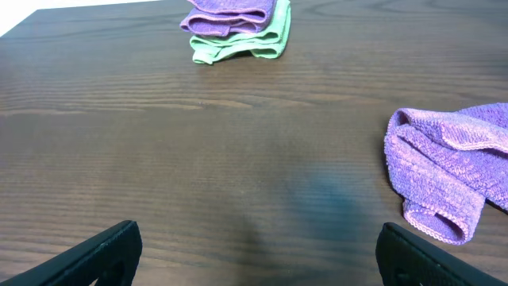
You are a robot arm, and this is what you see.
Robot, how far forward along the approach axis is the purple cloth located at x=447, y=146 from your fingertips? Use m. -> 0.123 m
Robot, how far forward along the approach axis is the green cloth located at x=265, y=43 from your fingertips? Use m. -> 0.315 m
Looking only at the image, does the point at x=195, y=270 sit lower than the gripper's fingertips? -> yes
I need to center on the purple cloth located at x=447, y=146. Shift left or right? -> right
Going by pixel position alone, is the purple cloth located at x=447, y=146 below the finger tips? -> no
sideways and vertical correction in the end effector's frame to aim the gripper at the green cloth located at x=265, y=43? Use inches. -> right 0.5 in; up 1.6 in
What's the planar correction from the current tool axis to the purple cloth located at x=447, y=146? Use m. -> right 0.163 m; down 0.025 m
